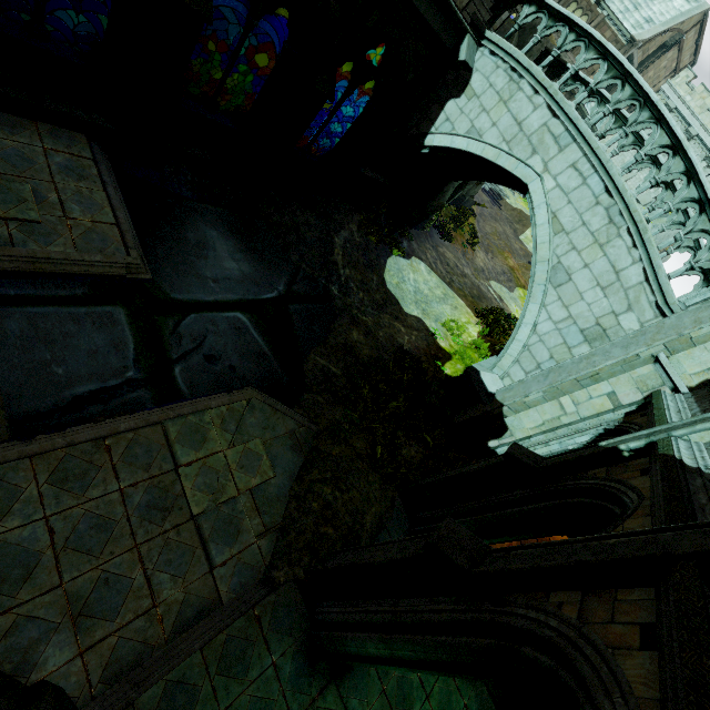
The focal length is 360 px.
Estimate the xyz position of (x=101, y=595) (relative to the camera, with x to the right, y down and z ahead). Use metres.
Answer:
(-3.15, 2.99, 4.42)

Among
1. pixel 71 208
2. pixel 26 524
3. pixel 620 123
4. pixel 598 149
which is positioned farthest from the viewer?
pixel 620 123

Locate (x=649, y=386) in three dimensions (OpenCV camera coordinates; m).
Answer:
(6.69, 0.72, 8.06)

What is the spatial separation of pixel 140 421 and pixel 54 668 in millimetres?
2912

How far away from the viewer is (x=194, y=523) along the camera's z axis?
5426 millimetres

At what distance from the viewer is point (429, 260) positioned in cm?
1691

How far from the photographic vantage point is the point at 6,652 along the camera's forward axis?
146 inches

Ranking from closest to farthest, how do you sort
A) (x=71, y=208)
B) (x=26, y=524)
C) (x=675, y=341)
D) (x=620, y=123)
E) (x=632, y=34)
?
(x=26, y=524), (x=71, y=208), (x=675, y=341), (x=620, y=123), (x=632, y=34)

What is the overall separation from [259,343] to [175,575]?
4703mm

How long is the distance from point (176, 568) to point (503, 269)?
2673cm

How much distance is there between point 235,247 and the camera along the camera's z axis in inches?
361

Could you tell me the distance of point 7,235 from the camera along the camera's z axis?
5.51 m

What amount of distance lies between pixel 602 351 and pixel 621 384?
90 centimetres

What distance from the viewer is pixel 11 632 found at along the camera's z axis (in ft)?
12.5

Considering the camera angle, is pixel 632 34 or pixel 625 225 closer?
pixel 625 225

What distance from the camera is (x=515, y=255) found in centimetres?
2989

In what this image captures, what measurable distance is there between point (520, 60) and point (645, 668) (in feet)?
38.5

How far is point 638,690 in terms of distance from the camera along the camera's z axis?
2.30m

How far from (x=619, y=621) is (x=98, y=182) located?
10.00m

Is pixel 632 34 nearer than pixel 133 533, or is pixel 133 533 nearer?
pixel 133 533

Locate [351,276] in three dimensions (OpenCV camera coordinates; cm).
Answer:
(-13, -261, 1183)

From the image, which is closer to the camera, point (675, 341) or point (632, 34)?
point (675, 341)

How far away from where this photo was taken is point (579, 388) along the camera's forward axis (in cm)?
889
